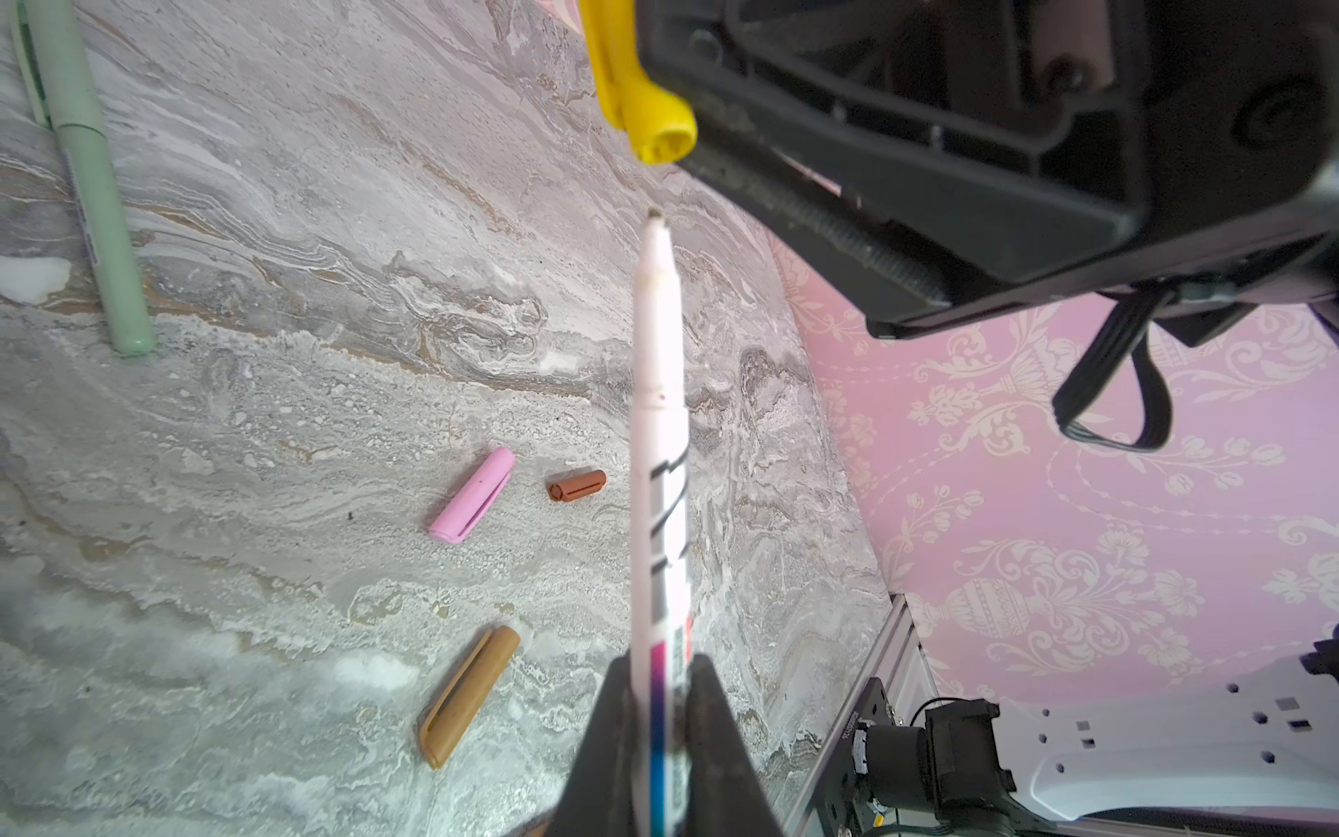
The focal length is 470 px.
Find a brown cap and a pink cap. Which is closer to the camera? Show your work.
Brown cap: pixel (576, 483), depth: about 30.1 cm
Pink cap: pixel (473, 494), depth: about 24.4 cm
Compare the depths: 24.4 < 30.1
Answer: pink cap
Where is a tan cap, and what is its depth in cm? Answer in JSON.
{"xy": [469, 696], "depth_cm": 21.5}
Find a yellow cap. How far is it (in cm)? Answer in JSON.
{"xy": [642, 95], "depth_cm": 7.4}
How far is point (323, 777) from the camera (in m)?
0.177
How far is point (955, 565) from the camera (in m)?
0.692
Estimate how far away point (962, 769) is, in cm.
39.0
